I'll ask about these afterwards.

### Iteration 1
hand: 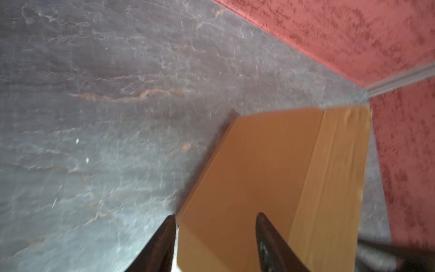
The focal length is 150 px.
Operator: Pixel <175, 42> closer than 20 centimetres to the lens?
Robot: No
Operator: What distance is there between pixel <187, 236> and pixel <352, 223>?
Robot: 17.7 centimetres
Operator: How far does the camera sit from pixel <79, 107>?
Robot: 22.8 centimetres
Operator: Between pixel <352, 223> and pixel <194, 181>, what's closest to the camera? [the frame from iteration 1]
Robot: Pixel <352, 223>

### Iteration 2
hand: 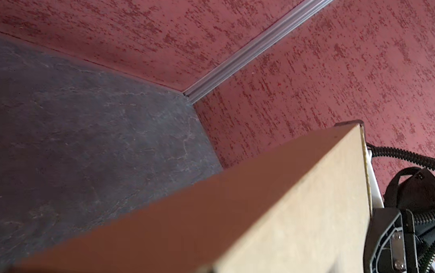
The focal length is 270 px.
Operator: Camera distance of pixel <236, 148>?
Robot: 85.5 centimetres
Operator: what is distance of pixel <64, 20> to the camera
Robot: 50.5 centimetres
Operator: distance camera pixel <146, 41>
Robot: 62.0 centimetres
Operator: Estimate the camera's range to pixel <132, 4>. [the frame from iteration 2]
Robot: 52.3 centimetres

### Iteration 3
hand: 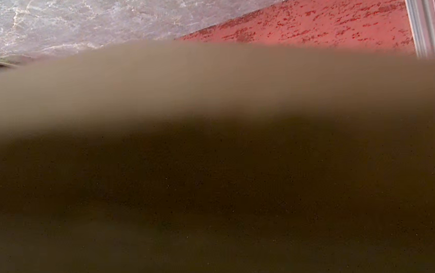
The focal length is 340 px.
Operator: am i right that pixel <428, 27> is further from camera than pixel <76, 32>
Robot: Yes

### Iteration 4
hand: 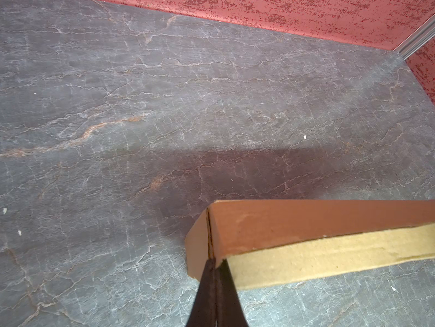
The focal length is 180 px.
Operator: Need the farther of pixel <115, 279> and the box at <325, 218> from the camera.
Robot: Pixel <115, 279>
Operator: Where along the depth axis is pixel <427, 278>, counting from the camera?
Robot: 29.4 centimetres
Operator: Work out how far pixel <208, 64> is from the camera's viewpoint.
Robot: 35.6 centimetres
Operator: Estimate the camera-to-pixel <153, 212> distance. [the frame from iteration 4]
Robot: 23.3 centimetres

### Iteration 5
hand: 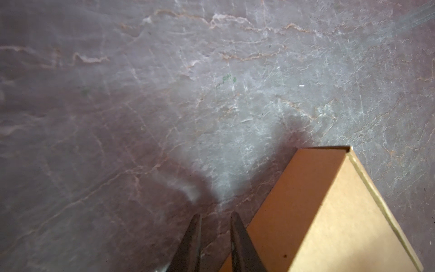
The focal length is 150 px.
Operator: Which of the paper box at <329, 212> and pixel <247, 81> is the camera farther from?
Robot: Pixel <247, 81>
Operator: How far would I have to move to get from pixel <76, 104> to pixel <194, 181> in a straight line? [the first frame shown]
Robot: 21.3 centimetres
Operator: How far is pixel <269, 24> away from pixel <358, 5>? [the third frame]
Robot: 18.0 centimetres
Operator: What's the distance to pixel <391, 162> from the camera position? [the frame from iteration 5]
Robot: 21.1 centimetres
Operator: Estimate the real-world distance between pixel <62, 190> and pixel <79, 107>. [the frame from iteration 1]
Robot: 11.1 centimetres
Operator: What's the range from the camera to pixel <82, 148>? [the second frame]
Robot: 45.6 centimetres
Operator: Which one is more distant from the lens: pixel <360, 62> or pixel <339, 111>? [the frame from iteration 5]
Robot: Pixel <360, 62>
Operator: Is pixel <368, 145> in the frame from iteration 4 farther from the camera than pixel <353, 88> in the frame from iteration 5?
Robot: Yes
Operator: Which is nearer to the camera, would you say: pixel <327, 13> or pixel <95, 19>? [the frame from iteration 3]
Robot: Pixel <95, 19>
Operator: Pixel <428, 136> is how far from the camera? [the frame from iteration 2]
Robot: 60.8 centimetres
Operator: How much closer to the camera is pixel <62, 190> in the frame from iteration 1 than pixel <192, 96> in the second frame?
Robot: 69.9 centimetres
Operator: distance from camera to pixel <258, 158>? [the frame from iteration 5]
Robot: 12.7 centimetres
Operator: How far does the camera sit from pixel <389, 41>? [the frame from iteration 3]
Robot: 81.9 centimetres
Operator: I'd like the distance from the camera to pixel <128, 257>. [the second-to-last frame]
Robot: 20.9 centimetres
